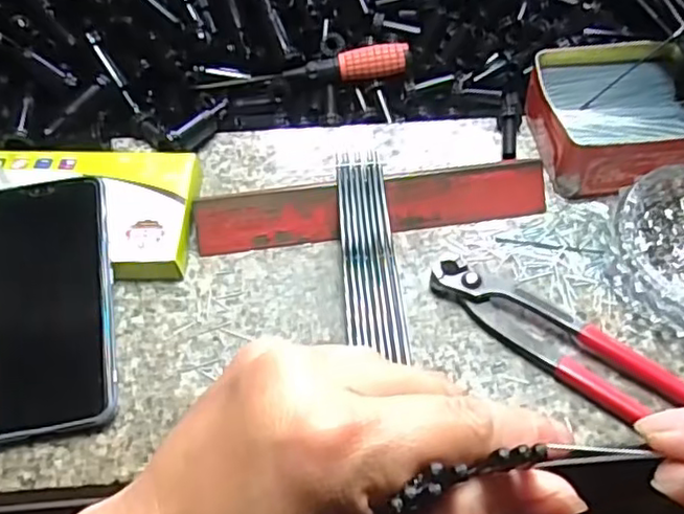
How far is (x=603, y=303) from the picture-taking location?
0.419 metres

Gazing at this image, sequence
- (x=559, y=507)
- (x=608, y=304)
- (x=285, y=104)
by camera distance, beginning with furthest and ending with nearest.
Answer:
1. (x=285, y=104)
2. (x=608, y=304)
3. (x=559, y=507)

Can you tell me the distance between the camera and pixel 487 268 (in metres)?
0.437

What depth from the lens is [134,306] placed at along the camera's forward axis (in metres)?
0.429

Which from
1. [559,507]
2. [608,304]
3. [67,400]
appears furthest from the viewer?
[608,304]

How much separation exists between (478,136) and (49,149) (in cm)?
30.8

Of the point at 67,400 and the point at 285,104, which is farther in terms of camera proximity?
the point at 285,104

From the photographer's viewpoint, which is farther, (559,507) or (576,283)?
(576,283)

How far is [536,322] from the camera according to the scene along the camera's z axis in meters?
0.411

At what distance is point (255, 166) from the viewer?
1.634 feet

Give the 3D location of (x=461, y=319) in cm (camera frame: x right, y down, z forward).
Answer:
(7.3, 3.8, 41.4)

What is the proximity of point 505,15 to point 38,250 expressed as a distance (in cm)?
37.9

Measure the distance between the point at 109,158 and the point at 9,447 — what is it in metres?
0.196

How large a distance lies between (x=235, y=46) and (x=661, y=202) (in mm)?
340

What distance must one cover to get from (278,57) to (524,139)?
7.76 inches

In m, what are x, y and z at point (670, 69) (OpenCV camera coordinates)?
(0.244, -0.139, 0.501)

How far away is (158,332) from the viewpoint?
16.42 inches

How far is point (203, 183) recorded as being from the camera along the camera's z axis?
1.602 feet

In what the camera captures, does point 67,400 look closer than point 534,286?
Yes

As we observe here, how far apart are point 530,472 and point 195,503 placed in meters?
0.080

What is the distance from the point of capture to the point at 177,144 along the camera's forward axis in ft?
1.572

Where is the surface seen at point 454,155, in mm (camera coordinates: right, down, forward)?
(82, -74, 497)

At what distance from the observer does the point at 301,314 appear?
42.1 cm
